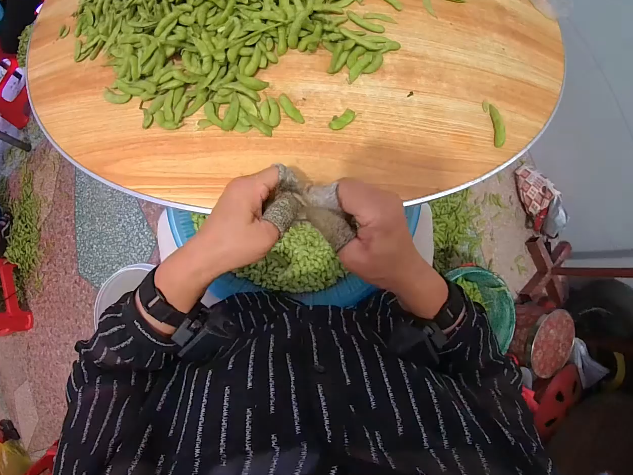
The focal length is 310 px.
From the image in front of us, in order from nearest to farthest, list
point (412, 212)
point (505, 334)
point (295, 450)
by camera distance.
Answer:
1. point (295, 450)
2. point (412, 212)
3. point (505, 334)

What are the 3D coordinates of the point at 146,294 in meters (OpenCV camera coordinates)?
(-0.149, 0.051, 0.239)

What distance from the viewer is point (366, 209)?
22.8 centimetres

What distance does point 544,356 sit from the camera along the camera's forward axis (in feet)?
2.585

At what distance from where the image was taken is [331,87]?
0.333 meters

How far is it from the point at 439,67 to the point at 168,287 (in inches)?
16.09

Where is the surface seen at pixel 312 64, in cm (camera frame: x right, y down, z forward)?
(-0.1, -20.9, 33.3)

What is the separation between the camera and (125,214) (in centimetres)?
105.1

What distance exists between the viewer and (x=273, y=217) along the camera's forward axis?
0.782 ft

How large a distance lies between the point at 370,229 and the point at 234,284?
1.152ft

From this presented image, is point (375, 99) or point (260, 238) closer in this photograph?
point (260, 238)

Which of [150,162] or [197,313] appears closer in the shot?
[197,313]

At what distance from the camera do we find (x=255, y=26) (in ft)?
0.988

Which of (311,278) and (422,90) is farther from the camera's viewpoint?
(311,278)

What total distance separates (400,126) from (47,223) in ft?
4.923

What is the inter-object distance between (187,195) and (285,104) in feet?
0.488

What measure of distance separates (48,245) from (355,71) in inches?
57.36

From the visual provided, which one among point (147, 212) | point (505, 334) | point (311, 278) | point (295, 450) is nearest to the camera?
point (295, 450)

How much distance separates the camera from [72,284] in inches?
39.69

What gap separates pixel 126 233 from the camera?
104.4cm

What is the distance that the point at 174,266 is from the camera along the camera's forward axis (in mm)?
236

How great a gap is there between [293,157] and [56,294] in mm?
1368

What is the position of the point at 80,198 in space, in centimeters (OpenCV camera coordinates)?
(-101.5, -16.2, 104.3)
